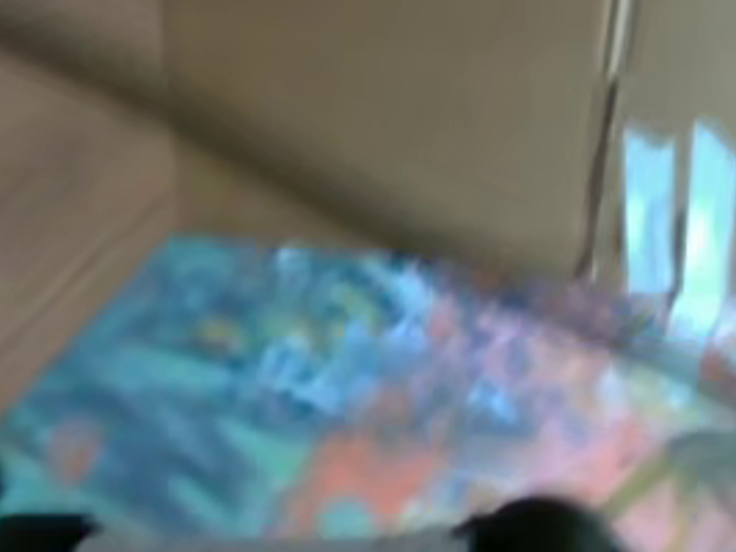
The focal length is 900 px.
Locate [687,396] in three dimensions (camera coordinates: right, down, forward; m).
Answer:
(0.387, 0.145, 1.035)

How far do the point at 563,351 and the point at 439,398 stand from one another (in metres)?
0.16

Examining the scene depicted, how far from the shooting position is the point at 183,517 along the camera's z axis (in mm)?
1223

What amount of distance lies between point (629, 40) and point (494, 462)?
548 millimetres

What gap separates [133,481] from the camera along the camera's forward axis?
121.2 cm

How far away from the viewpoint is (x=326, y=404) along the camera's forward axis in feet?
3.62

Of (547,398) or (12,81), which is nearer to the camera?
(12,81)

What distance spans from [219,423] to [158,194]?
0.33 metres

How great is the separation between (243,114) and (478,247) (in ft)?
0.91

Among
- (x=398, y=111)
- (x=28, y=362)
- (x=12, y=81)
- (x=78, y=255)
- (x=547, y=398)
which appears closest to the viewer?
(x=12, y=81)

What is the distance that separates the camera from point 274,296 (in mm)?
1042

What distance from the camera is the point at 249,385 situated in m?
1.10

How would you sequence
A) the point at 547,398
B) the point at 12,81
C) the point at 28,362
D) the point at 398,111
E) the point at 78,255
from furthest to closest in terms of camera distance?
the point at 547,398 > the point at 398,111 > the point at 78,255 > the point at 28,362 > the point at 12,81

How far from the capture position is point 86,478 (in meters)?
1.22

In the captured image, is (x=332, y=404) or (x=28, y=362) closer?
(x=28, y=362)

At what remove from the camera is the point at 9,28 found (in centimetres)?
67.1

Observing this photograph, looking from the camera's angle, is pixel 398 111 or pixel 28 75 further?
pixel 398 111

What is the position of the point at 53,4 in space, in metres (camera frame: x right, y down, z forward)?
(-0.229, -0.202, 0.723)

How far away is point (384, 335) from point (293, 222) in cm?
17.1

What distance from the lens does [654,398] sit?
3.434 feet

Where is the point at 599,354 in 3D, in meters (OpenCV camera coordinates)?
(0.275, 0.093, 1.031)

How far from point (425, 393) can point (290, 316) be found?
0.609ft

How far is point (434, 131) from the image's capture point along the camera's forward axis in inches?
36.15
